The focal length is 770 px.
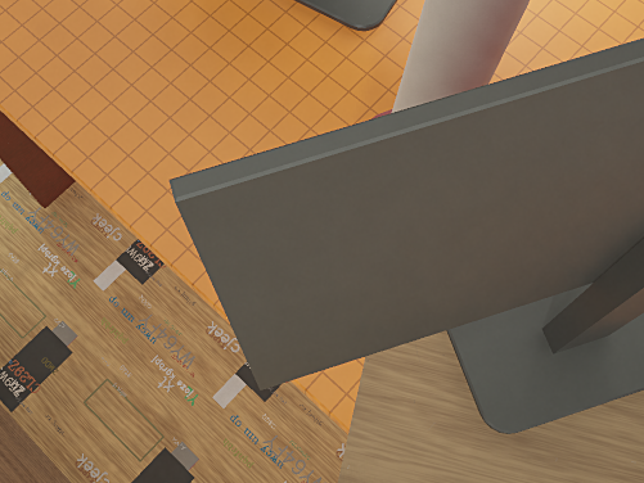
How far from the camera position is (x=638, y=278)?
1.716 ft

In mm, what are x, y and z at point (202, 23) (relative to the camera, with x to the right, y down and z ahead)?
(-134, -244, 857)

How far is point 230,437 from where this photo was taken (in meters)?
1.532

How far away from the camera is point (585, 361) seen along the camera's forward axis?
2.358 feet

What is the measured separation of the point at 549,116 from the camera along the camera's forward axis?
0.268 m

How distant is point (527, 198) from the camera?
347mm

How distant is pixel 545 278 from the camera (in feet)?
1.720

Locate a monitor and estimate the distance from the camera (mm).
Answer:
(531, 213), 372 mm

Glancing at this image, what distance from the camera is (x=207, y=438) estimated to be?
1531 mm

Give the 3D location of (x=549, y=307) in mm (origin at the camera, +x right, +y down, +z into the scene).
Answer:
(213, 62, 736)

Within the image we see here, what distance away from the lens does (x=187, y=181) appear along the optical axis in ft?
0.773
